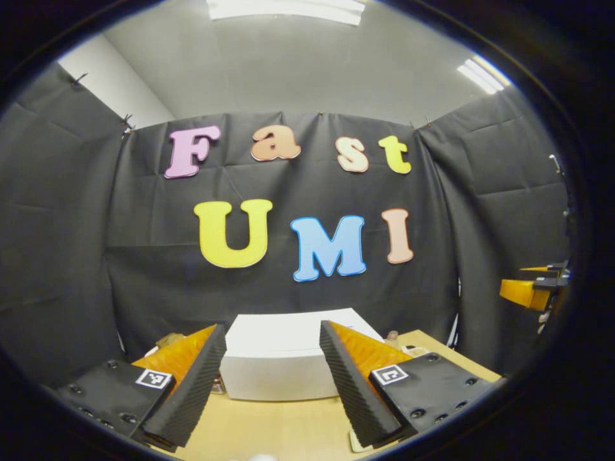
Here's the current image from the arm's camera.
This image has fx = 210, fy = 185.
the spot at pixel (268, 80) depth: 170.4 centimetres
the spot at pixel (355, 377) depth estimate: 7.2 centimetres
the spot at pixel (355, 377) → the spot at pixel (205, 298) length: 84.6 centimetres
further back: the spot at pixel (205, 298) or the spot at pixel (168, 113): the spot at pixel (168, 113)
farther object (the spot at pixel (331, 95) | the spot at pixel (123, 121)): the spot at pixel (331, 95)
